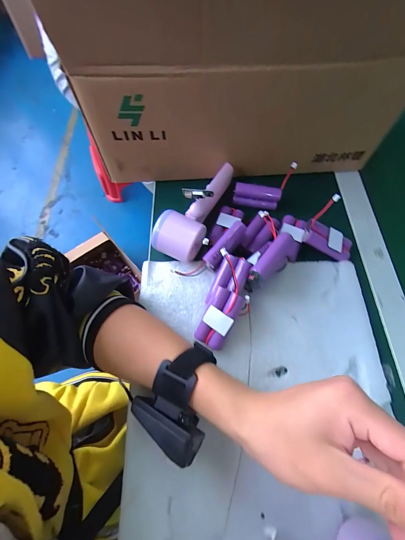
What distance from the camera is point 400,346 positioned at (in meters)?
0.304

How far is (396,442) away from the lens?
134 mm

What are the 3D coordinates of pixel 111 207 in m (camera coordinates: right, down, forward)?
(-0.487, -0.338, 1.341)

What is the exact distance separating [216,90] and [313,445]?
0.345 metres

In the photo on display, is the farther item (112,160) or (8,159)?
(8,159)

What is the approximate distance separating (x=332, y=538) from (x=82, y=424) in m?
0.329

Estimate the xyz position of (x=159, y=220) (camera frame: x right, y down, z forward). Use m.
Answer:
(-0.053, -0.062, 0.314)

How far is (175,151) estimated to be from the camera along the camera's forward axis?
35.7cm

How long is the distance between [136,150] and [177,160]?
0.060 meters

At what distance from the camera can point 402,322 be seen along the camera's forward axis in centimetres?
31.7

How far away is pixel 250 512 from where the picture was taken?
234 mm

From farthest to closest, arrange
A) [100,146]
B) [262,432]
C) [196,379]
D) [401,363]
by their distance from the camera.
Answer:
[100,146]
[401,363]
[196,379]
[262,432]

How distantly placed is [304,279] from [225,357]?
0.146m

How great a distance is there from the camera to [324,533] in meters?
0.227

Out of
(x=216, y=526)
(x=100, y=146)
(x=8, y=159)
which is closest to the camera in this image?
(x=216, y=526)

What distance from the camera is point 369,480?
0.134 m

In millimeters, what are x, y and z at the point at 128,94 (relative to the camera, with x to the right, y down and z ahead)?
(-82, -195, 279)

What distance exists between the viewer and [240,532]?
227 mm

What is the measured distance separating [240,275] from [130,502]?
0.242 m

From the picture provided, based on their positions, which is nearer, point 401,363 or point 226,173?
point 401,363

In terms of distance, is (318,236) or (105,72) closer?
(105,72)

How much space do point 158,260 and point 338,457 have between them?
0.270 metres

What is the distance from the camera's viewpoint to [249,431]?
6.95 inches
